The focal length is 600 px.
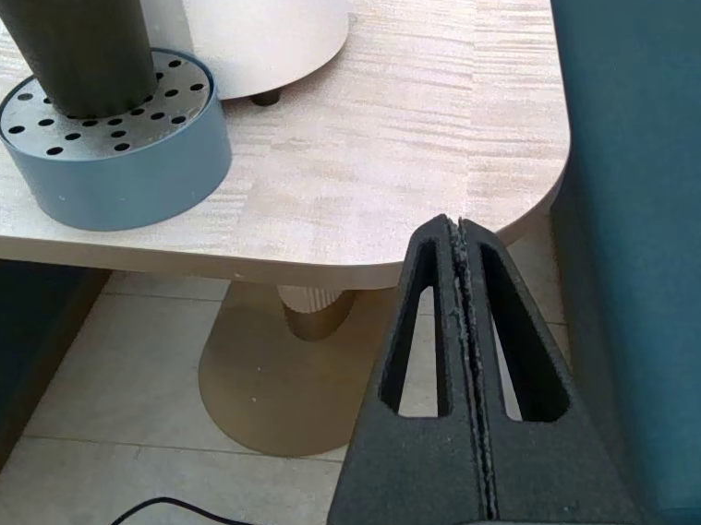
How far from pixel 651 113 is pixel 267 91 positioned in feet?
2.360

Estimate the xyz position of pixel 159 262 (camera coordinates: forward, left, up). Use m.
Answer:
(0.347, 0.108, 0.000)

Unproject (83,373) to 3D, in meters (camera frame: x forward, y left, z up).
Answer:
(1.161, 0.504, -0.210)

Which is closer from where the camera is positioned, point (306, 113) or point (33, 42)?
point (33, 42)

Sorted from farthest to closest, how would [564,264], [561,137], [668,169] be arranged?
1. [564,264]
2. [668,169]
3. [561,137]

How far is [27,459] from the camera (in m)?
1.051

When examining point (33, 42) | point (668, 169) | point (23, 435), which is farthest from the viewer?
point (23, 435)

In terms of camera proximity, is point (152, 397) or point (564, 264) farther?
point (152, 397)

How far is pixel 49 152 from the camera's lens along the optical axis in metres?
0.322

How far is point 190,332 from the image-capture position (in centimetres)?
120.8

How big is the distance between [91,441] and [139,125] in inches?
35.15

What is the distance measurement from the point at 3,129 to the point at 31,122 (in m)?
0.015

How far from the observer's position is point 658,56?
1004mm

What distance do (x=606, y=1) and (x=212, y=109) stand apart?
109.9cm

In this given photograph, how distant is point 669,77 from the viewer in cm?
95.6

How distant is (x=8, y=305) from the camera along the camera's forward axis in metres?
0.982

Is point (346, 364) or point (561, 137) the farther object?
point (346, 364)

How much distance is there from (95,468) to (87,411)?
11.8 cm

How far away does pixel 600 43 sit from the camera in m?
1.047

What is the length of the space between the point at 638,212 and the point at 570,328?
0.212m

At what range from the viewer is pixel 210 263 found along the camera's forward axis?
342 mm

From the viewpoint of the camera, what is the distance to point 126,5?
0.317 m

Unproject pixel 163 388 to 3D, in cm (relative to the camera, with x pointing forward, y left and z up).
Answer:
(112.4, 34.3, -23.4)
